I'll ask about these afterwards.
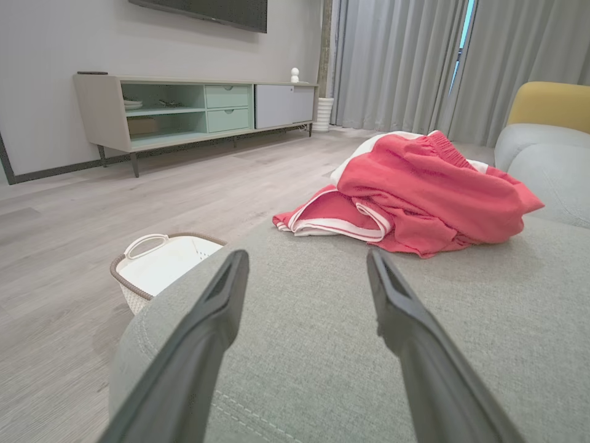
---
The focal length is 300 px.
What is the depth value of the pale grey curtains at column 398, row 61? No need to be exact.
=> About 352 centimeters.
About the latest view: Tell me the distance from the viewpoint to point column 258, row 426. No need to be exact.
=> About 18 centimeters.
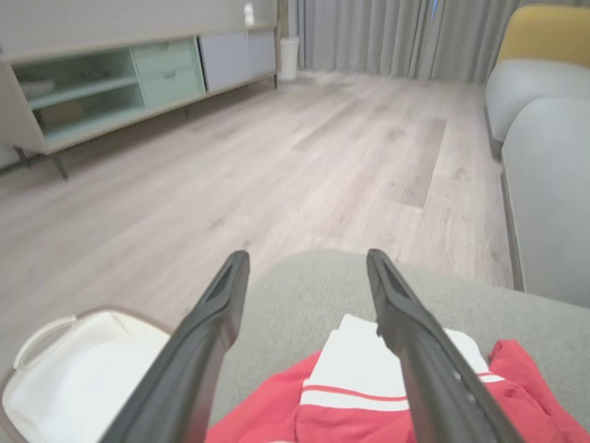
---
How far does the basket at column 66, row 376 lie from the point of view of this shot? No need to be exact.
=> About 53 centimeters.
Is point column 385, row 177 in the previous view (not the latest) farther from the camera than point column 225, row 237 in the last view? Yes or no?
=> No.
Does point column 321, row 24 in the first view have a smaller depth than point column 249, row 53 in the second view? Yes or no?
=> No.
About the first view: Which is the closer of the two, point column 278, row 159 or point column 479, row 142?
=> Point column 278, row 159.
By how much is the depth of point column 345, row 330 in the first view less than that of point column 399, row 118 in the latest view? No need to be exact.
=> 181 centimeters.
